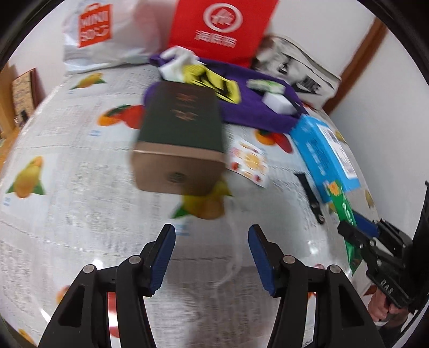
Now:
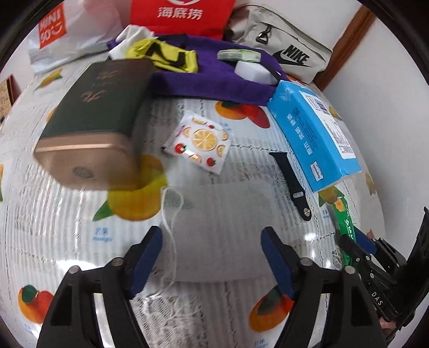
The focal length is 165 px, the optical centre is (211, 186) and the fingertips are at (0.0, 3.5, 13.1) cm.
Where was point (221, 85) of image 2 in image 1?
[259, 117]
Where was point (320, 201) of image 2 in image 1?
[329, 211]
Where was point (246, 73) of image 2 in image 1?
[273, 104]
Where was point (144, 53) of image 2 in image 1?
[197, 79]
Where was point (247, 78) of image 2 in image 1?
[274, 109]
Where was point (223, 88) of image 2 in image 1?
[260, 119]
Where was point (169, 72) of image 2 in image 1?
[223, 102]
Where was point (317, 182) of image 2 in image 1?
[328, 196]
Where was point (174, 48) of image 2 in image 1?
[218, 76]
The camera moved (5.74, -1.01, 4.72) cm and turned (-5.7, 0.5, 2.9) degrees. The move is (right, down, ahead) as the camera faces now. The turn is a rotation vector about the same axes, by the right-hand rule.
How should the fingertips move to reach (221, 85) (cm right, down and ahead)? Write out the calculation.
Match in image 1: (259, 117)
Lens distortion: too large to triangulate
Estimated depth ≈ 18.2 cm
Right of the camera ≈ 1.2 cm
Down from the camera ≈ -12.9 cm
Offset = (right, down, depth) - fingertips = (1.2, -12.9, 18.2) - (0.0, 3.5, 13.1) = (1.2, -16.4, 5.1) cm
Between the fingers? no
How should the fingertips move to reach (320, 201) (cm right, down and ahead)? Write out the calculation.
Match in image 1: (329, 211)
Lens distortion: too large to triangulate
Estimated depth ≈ 18.4 cm
Right of the camera ≈ 14.4 cm
Down from the camera ≈ 2.1 cm
Offset = (right, down, depth) - fingertips = (14.4, 2.1, 18.4) - (0.0, 3.5, 13.1) = (14.4, -1.4, 5.3) cm
Between the fingers? no
